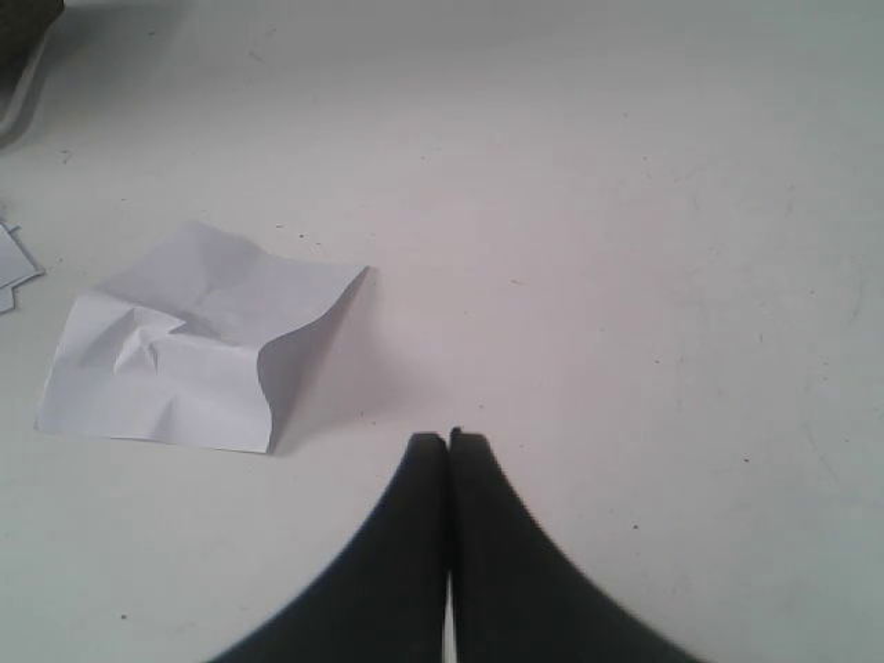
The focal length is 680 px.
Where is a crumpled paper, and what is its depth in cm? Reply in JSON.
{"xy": [195, 352], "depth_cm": 28.2}
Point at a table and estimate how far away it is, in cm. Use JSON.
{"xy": [663, 207], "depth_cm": 38.1}
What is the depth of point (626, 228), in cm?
36.9
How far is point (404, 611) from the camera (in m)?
0.067
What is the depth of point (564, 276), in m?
0.342
